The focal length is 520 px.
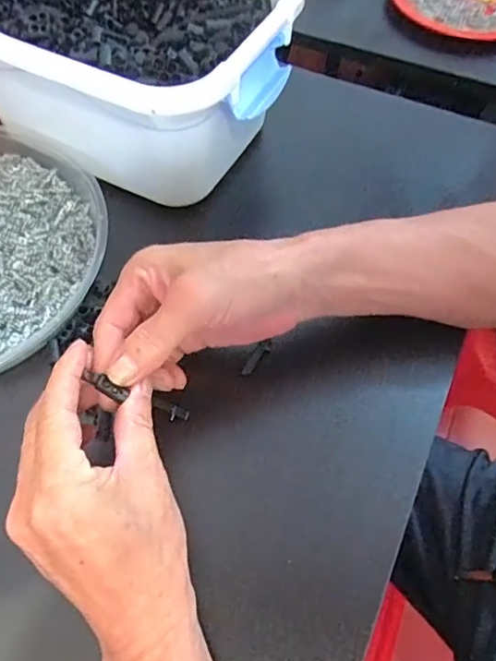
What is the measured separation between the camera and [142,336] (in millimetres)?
274

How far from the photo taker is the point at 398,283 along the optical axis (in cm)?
32.9

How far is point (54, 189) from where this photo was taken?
1.369ft

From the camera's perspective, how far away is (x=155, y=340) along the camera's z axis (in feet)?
0.892

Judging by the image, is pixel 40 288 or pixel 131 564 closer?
pixel 131 564

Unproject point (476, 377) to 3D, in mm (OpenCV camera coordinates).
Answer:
(307, 63, 733)

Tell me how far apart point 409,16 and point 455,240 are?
366 mm

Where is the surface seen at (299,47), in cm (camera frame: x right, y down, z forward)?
(5.5, -30.9, 57.6)

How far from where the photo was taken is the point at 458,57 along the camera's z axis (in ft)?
1.819

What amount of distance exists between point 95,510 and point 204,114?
261mm

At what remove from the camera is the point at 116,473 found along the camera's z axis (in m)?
0.247

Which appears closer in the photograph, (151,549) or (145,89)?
(151,549)

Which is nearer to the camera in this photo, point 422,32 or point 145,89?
point 145,89

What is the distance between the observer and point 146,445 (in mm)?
266

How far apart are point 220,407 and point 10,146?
28.8cm

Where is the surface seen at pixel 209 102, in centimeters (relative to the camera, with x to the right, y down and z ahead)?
(-2.6, -14.8, 34.1)

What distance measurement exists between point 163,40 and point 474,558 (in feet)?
1.653

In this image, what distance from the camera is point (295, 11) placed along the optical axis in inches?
15.21

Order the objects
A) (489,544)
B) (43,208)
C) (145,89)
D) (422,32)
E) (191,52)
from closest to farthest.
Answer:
(145,89) < (191,52) < (43,208) < (489,544) < (422,32)

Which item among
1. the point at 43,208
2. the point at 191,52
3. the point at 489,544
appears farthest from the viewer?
the point at 489,544

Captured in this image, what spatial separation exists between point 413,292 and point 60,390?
21.9 cm

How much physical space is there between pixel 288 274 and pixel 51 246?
193 mm

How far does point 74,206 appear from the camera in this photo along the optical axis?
412mm
